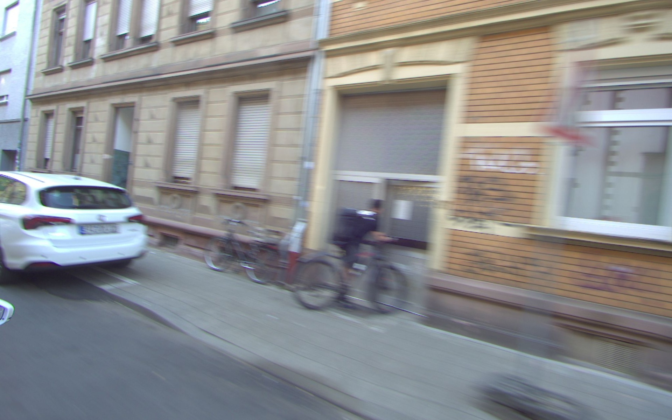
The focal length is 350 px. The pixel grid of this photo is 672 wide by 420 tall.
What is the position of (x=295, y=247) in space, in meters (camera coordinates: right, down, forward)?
(-0.73, 0.47, 6.01)

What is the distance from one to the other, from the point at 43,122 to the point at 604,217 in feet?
53.2

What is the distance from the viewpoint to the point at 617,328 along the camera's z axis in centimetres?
385

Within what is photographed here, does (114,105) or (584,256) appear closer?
(584,256)

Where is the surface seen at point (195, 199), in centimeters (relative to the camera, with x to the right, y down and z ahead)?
(-320, -43, 779)

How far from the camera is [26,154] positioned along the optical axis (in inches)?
506

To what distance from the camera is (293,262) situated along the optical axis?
601cm

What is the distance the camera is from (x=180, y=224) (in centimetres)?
778

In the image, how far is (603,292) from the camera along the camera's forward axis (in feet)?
13.1

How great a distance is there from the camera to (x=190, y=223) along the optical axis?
7.77m

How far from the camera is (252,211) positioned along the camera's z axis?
689 cm

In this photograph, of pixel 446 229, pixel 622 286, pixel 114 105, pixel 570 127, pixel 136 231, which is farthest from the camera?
pixel 114 105

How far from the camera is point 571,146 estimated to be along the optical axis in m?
2.55

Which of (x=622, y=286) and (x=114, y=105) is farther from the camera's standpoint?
(x=114, y=105)

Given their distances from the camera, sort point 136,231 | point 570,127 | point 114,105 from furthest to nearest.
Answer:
point 114,105 → point 136,231 → point 570,127

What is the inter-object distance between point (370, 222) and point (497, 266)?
1.84m

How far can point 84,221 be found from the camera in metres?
4.79

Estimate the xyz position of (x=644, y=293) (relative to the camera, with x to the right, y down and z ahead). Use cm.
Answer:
(340, 79, 382)

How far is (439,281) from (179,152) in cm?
685

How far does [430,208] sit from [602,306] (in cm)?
238

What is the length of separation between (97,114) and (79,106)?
113 centimetres

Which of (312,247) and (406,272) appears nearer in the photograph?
(406,272)

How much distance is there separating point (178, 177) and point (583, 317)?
841 centimetres
